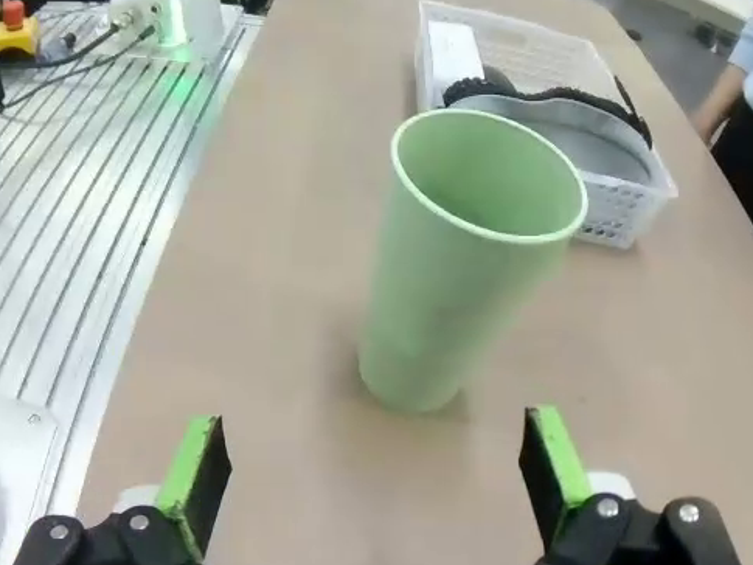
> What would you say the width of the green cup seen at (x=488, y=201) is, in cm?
7.6cm
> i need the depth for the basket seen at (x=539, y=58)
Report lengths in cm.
60.5cm
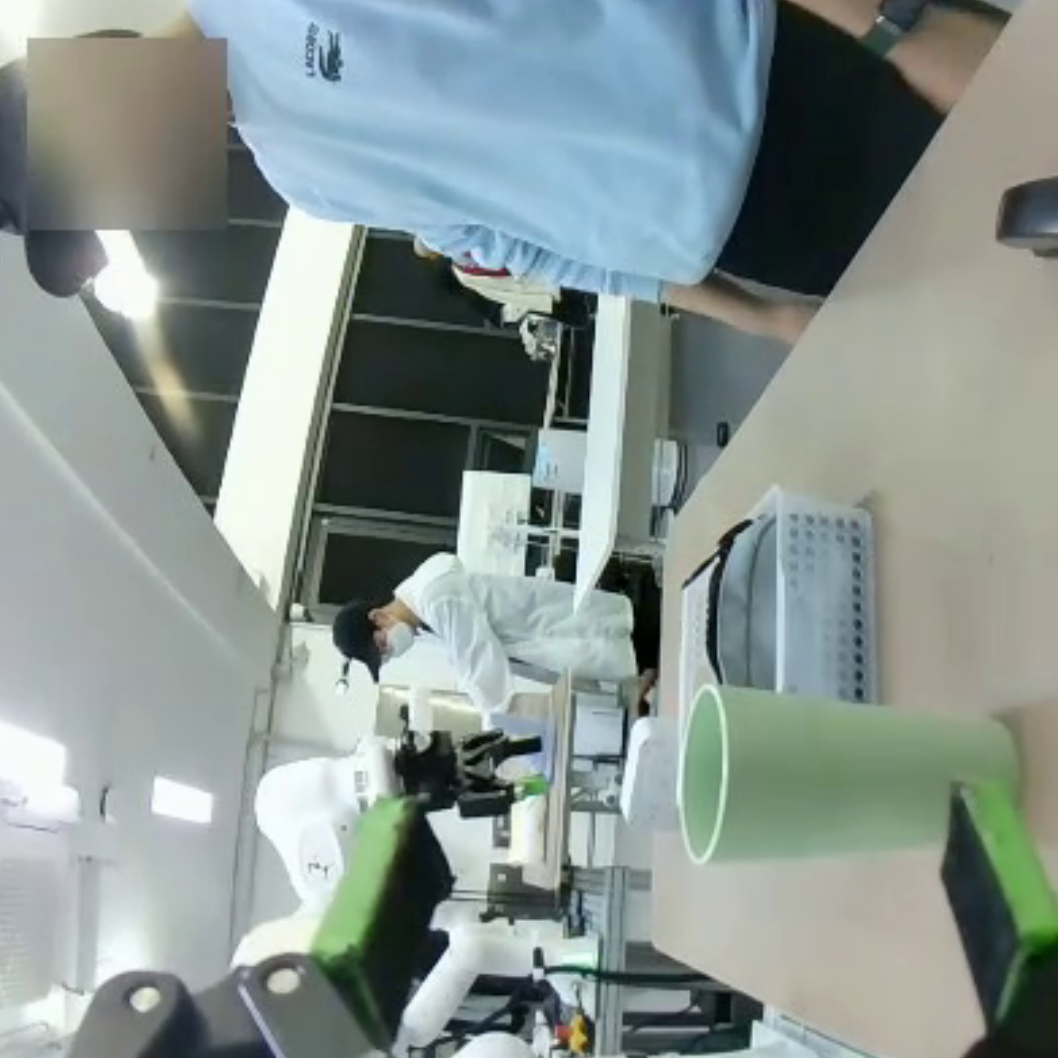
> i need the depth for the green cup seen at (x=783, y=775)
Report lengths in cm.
42.4cm
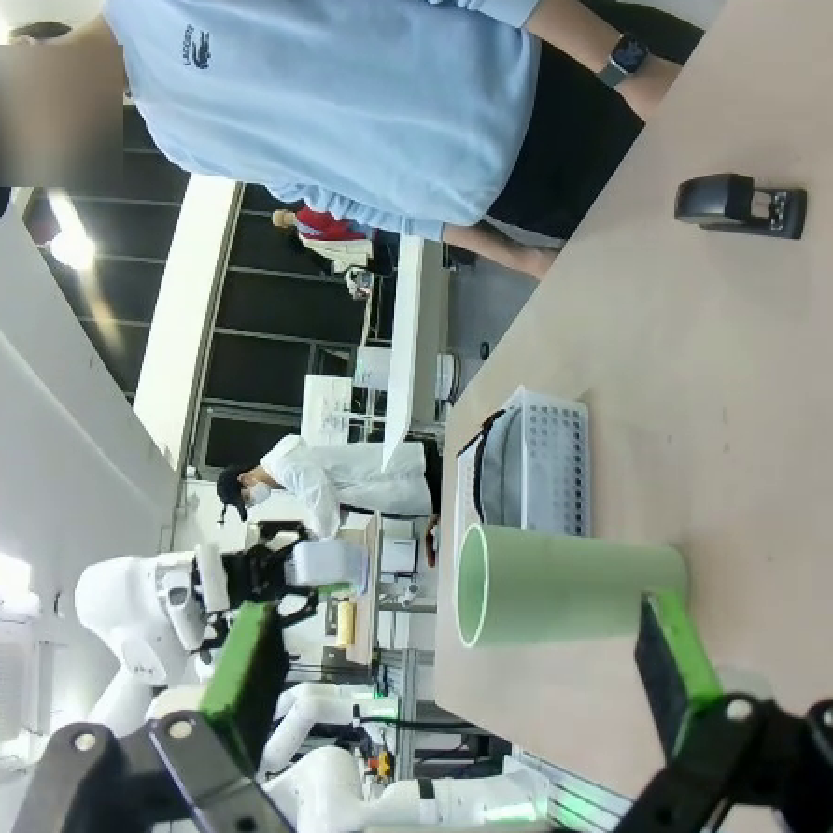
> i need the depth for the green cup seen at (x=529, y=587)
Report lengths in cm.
42.5cm
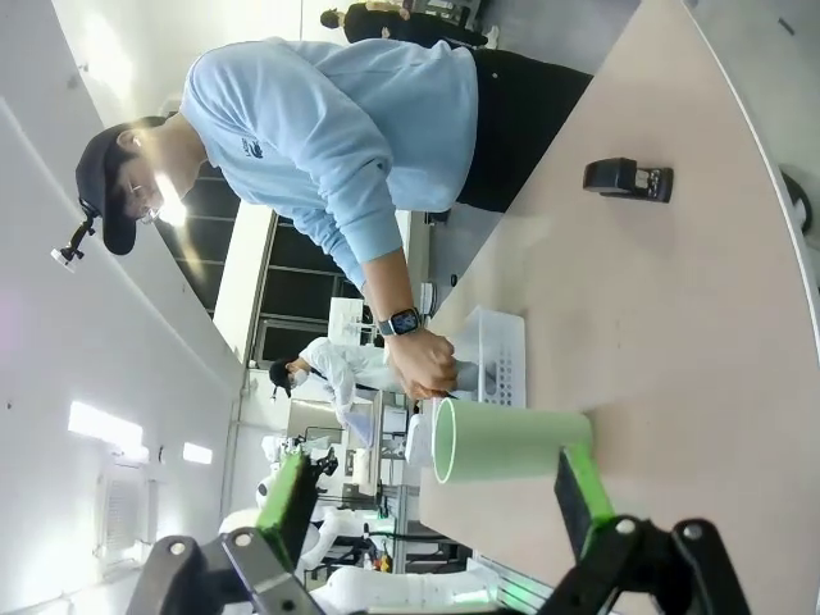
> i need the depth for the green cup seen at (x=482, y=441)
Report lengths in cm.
42.5cm
